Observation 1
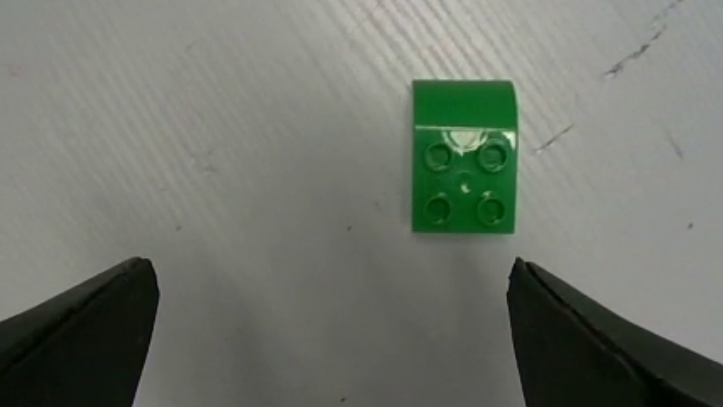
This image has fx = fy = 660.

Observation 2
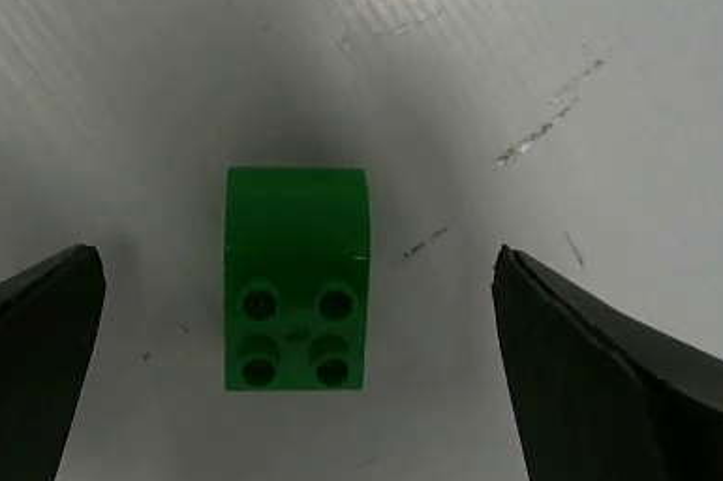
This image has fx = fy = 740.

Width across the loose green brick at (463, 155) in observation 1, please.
Approx. 31 mm.

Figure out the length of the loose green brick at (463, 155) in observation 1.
Approx. 47 mm.

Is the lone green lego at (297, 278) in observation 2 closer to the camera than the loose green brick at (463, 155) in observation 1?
Yes.

